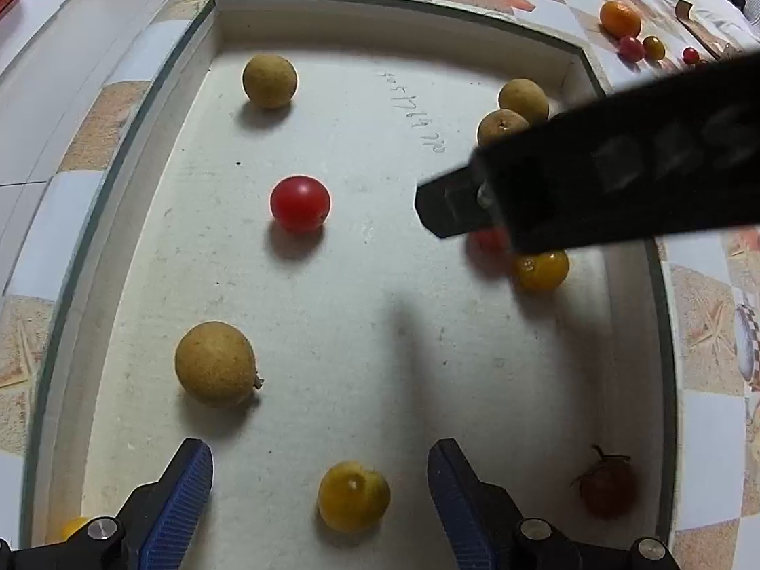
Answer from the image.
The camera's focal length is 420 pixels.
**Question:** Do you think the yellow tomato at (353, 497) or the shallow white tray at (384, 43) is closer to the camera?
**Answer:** the yellow tomato

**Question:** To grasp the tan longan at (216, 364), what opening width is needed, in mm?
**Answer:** 25 millimeters

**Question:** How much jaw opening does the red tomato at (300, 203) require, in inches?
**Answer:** 0.9 inches

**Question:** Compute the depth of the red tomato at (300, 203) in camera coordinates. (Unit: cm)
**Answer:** 13.9 centimeters

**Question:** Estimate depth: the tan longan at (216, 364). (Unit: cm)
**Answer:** 11.8 centimeters

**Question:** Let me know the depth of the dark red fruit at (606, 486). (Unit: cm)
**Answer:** 11.5 centimeters

